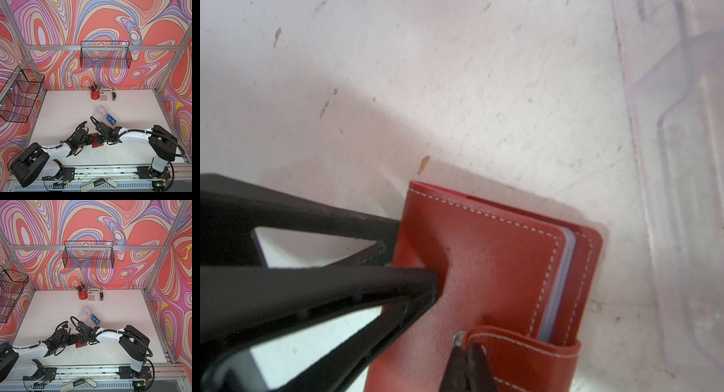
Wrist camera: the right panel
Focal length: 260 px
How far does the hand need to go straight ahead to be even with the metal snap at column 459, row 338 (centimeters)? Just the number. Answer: 1.0
